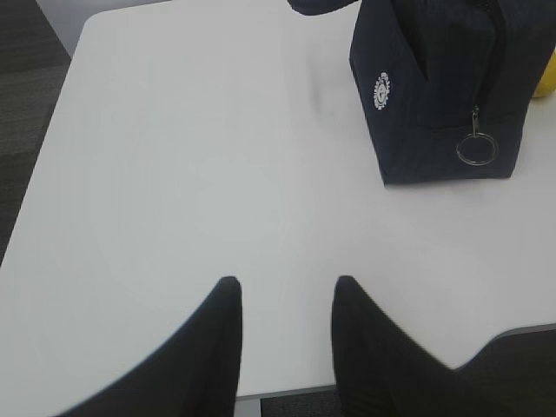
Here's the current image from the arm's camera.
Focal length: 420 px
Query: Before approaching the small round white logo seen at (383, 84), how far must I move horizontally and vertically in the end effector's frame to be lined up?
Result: right 7.8 cm and up 3.6 cm
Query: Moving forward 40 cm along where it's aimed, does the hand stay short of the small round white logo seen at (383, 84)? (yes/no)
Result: no
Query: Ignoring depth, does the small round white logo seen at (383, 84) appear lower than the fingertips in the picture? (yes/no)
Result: no
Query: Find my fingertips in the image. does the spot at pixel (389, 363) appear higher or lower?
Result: lower
